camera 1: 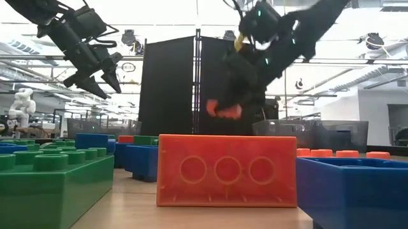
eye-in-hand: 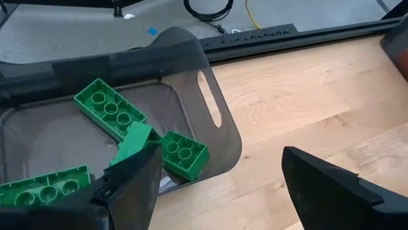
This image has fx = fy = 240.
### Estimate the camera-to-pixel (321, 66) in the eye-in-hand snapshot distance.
Approx. 14.8 inches.

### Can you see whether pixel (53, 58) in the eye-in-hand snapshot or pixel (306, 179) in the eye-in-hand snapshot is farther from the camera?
Pixel (53, 58) in the eye-in-hand snapshot.

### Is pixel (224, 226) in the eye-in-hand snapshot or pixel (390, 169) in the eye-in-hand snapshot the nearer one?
Pixel (224, 226) in the eye-in-hand snapshot.

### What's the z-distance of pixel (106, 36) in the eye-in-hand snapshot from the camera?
Approx. 49.8 inches.

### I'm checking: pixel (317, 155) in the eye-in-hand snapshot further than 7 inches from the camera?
Yes.

